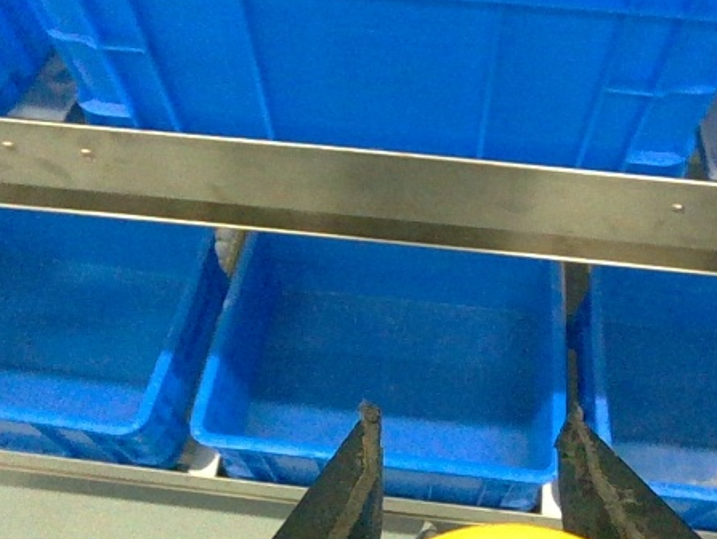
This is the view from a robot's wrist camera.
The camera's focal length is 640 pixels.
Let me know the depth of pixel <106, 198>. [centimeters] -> Around 50.9 centimeters
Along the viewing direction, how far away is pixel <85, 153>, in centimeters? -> Around 46.9 centimeters
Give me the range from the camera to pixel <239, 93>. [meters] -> Around 0.406 meters
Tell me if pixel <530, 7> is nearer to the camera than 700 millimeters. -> Yes
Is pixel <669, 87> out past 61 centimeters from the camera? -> No
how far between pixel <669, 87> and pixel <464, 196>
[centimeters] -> Around 14.5 centimeters
